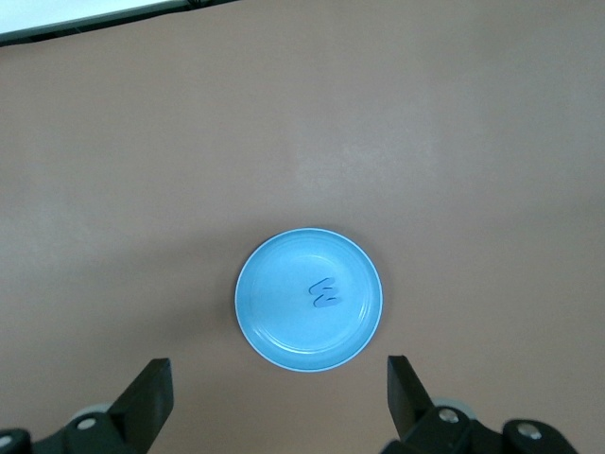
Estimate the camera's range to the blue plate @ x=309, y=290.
The depth is 0.505 meters.
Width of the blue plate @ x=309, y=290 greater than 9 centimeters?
Yes
